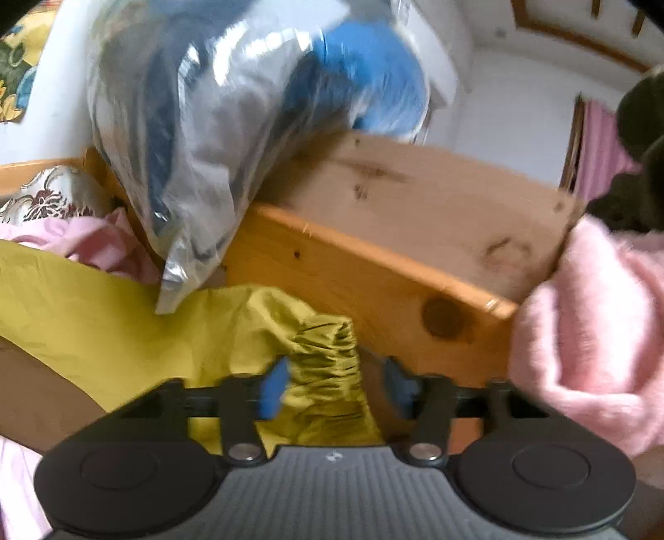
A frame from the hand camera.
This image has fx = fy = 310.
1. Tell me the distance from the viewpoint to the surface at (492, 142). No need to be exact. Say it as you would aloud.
one hundred seventy-nine centimetres
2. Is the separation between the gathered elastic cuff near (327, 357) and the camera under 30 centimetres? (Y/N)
Y
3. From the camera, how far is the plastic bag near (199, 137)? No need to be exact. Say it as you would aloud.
eleven centimetres
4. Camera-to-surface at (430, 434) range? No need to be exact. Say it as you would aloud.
six centimetres
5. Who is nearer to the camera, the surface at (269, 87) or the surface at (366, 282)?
the surface at (269, 87)
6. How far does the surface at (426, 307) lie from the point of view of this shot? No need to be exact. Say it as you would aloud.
sixteen centimetres
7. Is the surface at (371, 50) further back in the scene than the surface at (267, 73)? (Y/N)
Y
